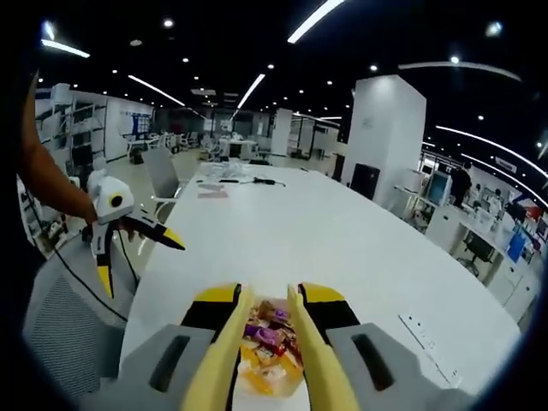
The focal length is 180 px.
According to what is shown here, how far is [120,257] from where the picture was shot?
11.12 inches

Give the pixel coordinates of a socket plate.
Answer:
(419,329)

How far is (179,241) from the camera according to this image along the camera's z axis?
0.976 ft

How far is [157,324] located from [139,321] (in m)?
0.038

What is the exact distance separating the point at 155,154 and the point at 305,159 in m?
5.112

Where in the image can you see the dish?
[292, 375]

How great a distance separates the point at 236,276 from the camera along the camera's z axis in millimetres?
399

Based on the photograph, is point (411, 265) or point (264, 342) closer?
point (264, 342)

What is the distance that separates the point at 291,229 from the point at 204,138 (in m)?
6.336

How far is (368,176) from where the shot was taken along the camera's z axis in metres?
2.451

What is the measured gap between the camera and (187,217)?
0.616m

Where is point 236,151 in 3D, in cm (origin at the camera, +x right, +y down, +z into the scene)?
(-109.4, -173.4, 540.1)

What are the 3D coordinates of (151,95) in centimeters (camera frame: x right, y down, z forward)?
(-445.2, -410.7, 462.3)

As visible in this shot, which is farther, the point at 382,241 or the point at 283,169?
the point at 283,169

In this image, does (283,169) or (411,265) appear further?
(283,169)

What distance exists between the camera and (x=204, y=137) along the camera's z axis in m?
5.883

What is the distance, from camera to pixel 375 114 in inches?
92.20

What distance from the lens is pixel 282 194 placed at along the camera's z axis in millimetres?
997

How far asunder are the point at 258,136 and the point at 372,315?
6.172 meters
